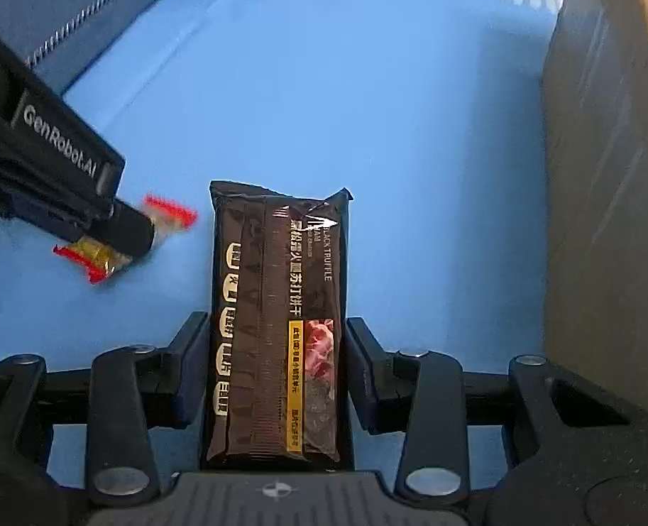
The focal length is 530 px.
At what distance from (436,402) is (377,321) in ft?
0.466

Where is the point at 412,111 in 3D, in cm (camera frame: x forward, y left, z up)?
(30.0, -5.3, 8.8)

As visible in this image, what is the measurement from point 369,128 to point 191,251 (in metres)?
0.122

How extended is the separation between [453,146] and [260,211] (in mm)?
169

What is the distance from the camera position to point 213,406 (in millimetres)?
120

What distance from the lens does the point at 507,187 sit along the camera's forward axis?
26.7 centimetres

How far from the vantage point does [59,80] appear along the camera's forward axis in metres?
0.319

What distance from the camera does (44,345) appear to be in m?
0.211

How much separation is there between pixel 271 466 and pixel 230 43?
0.310m

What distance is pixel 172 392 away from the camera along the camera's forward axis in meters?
0.091

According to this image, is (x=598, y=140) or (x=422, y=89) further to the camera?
(x=422, y=89)

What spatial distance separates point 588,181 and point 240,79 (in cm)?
21.8

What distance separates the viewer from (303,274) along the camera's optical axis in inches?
5.60

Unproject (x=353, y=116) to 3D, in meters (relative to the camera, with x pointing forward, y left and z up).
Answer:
(0.298, -0.017, 0.084)

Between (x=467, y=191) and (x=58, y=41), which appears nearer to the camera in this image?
(x=467, y=191)

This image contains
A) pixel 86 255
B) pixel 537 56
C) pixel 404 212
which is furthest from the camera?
pixel 537 56

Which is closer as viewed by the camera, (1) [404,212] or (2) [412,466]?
(2) [412,466]

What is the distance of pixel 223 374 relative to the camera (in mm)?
125

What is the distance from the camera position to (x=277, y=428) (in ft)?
0.391

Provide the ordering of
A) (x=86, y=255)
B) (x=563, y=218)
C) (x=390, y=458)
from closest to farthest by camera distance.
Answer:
1. (x=390, y=458)
2. (x=86, y=255)
3. (x=563, y=218)

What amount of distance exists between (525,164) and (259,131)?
0.151m

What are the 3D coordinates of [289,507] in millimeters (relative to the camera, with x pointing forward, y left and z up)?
(57, 4, -28)

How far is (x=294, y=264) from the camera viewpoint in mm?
143
